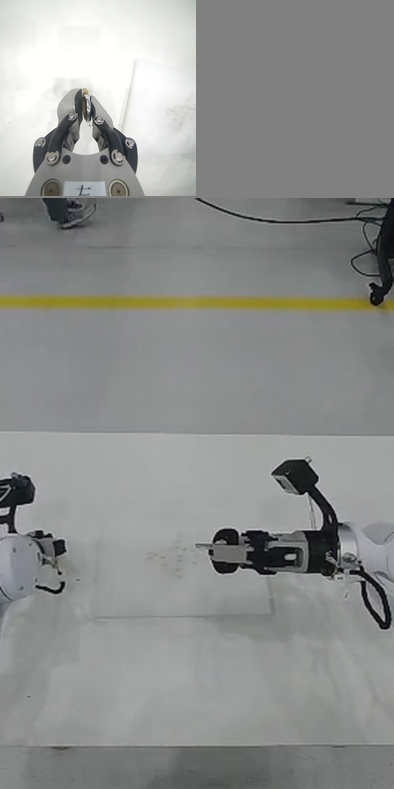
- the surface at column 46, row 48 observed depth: 138 millimeters
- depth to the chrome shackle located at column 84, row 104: 118 millimeters
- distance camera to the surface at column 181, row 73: 193 millimeters
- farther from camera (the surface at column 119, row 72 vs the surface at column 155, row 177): the surface at column 155, row 177
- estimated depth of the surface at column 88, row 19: 143 millimeters
